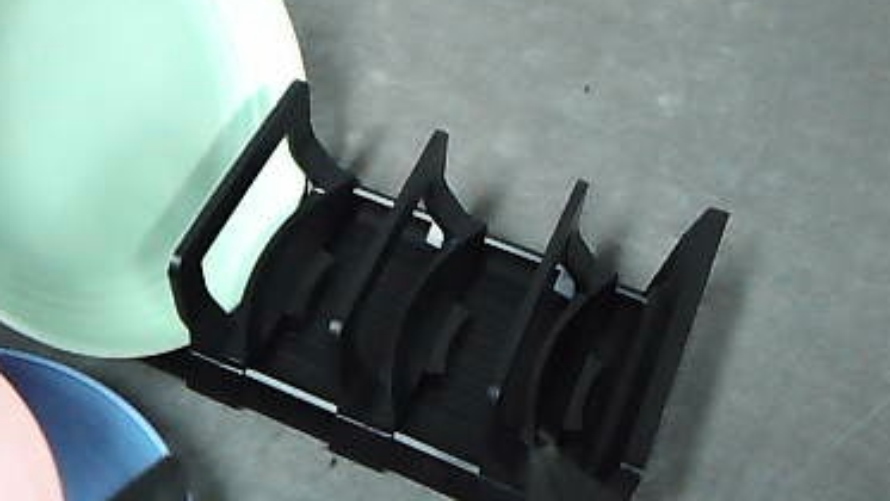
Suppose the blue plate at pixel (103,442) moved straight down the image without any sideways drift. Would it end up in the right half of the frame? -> no
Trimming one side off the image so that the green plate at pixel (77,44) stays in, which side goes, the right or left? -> right
